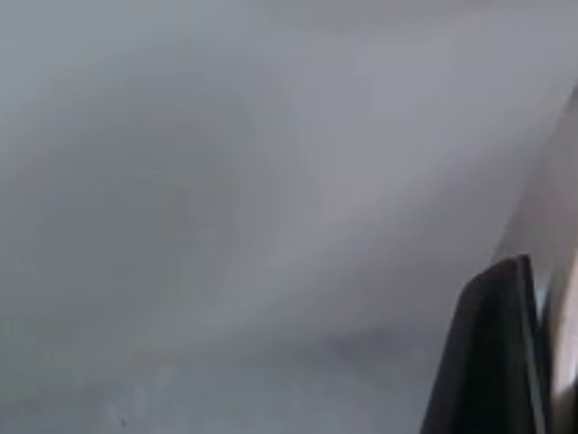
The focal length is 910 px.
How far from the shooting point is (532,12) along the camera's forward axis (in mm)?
317

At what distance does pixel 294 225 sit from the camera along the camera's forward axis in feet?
1.513

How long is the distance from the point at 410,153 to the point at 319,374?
39.7 cm

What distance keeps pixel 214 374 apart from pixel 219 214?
14.44 inches

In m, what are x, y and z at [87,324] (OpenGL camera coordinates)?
(-0.112, -0.064, -0.547)

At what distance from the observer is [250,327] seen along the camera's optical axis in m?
0.614

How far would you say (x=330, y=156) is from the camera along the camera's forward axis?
1.296ft

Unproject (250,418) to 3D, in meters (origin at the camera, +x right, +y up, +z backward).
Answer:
(-0.031, -0.168, -0.755)

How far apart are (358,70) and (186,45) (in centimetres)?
6.2

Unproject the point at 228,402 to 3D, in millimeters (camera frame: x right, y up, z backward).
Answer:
(-49, -154, -760)

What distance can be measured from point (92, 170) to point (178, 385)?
1.396ft

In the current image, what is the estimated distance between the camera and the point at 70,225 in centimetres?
41.9

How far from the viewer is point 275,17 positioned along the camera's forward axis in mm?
298

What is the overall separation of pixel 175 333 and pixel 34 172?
24.2cm

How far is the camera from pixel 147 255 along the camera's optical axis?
46.3cm

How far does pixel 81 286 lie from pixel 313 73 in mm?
212

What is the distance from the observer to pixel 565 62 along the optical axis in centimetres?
35.7

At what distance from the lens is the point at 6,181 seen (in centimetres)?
37.6
